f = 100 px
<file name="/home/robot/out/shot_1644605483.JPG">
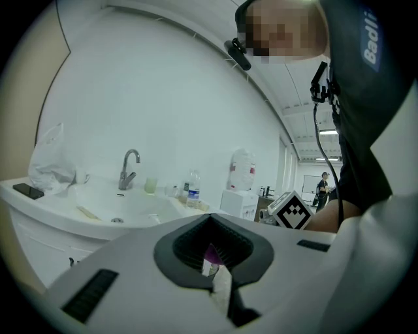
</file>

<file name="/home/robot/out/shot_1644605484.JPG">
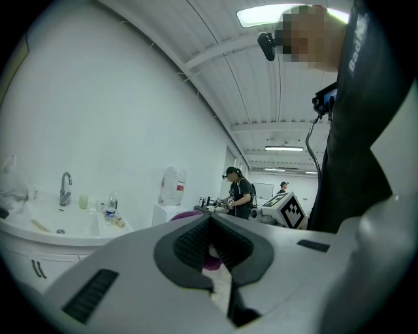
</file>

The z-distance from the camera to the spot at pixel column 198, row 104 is 178 cm.
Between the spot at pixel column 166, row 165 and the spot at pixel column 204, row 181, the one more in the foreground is the spot at pixel column 166, row 165.
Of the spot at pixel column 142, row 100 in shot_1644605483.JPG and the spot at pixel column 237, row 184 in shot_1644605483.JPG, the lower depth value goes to the spot at pixel column 142, row 100 in shot_1644605483.JPG.
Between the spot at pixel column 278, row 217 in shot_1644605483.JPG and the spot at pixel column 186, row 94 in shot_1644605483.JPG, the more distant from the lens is the spot at pixel column 186, row 94 in shot_1644605483.JPG.
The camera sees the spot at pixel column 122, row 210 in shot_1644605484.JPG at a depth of 78 cm.
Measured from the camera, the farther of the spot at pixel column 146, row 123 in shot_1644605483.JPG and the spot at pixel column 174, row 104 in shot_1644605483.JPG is the spot at pixel column 174, row 104 in shot_1644605483.JPG.
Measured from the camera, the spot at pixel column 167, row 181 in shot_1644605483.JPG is 77 cm away.
